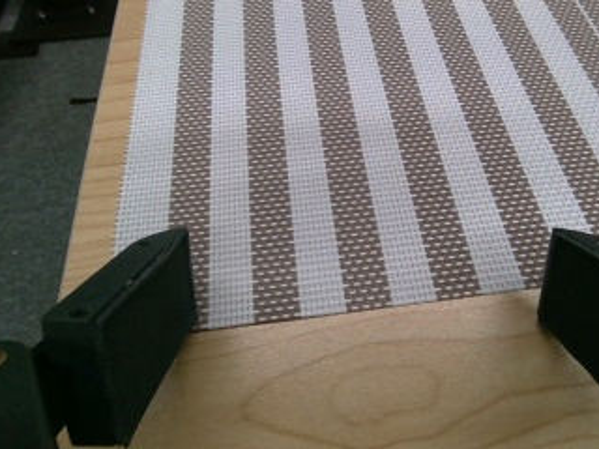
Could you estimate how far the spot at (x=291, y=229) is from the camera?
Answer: 0.111 meters
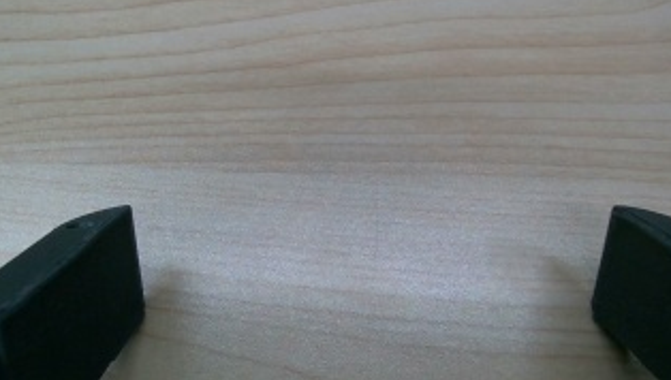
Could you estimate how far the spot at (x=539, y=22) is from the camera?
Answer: 0.135 meters
